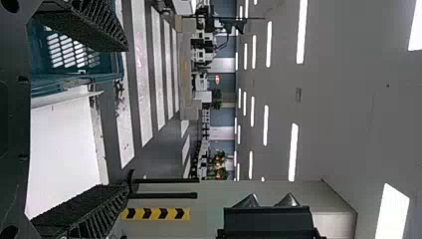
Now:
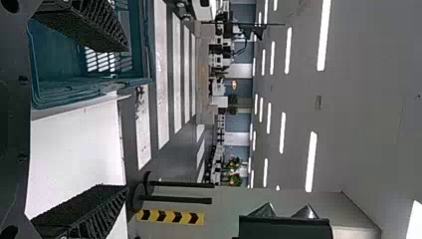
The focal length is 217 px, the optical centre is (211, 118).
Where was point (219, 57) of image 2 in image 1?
[201, 51]
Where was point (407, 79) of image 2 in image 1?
[378, 70]
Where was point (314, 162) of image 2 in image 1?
[295, 153]
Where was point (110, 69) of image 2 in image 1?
[77, 64]
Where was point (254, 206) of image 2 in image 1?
[238, 198]
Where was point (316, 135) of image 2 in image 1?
[298, 127]
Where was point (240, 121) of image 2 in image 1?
[224, 116]
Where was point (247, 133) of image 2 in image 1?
[232, 127]
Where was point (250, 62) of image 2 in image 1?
[232, 56]
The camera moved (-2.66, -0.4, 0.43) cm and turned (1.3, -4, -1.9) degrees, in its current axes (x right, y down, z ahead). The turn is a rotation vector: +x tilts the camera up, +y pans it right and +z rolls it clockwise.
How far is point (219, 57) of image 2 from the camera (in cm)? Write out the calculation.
Match in image 1: (201, 51)
Lens distortion: small
With the camera's turn undone = (201, 51) rotated by (-1.3, 4, 1.9) degrees = (218, 56)
Parallax in x = 218 − 219 = -1 px, too small to triangulate
Estimated depth ≈ 894.2 cm
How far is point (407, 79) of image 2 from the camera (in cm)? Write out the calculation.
Match in image 1: (378, 70)
Lens distortion: small
With the camera's turn undone = (378, 70) rotated by (-1.3, 4, 1.9) degrees = (404, 79)
Parallax in x = 404 − 407 = -3 px, too small to triangulate
Estimated depth ≈ 199.1 cm
